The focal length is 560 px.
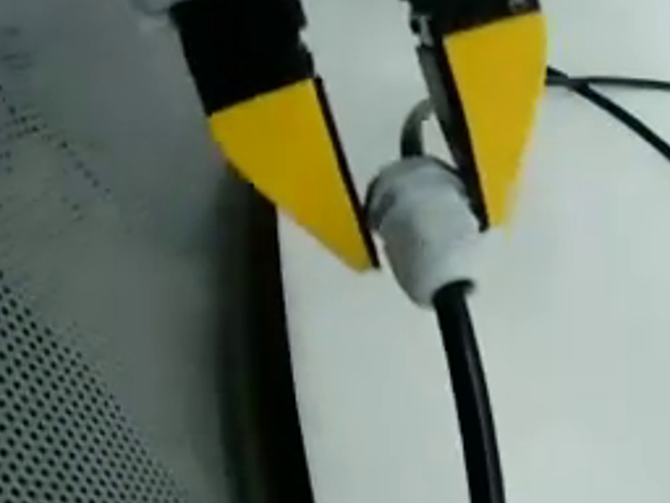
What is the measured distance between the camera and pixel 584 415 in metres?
0.197

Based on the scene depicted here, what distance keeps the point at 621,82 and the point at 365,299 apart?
0.726 ft

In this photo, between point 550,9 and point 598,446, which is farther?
point 550,9

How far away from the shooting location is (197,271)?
22.6 centimetres

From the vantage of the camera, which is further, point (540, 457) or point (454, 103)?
point (540, 457)

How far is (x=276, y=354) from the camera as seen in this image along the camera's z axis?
212mm

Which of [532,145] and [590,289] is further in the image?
[532,145]

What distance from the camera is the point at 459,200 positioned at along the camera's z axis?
4.30 inches

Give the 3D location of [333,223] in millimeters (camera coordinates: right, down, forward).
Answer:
(0, -6, 112)

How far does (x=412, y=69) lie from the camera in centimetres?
29.2

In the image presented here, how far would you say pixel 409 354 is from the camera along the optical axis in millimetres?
208

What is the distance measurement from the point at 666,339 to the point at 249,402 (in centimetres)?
18.3

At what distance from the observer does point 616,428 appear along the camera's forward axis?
19.4cm

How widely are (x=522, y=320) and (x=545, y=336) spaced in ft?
0.039

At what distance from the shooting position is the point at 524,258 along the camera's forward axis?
0.234 metres

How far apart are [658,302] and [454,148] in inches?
6.81

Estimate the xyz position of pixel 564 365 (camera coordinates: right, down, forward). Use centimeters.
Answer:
(9.2, 4.6, 20.8)

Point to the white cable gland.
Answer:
(425, 231)
